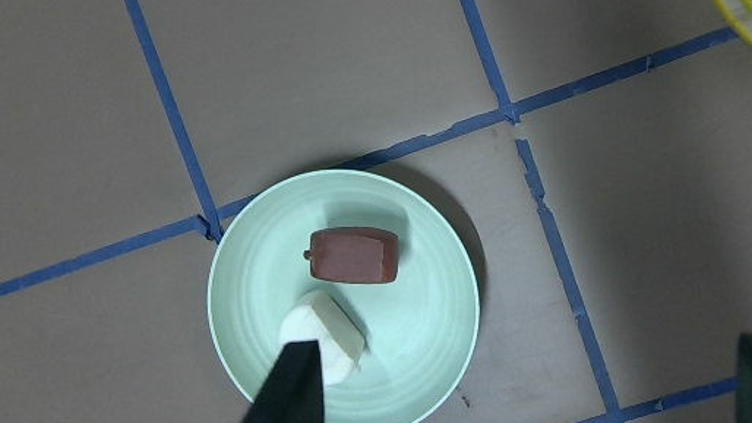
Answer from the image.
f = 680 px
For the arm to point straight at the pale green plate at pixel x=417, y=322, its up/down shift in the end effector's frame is 0.134 m down.
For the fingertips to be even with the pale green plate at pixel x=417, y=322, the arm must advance 0.326 m.
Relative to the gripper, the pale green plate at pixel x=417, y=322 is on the left.
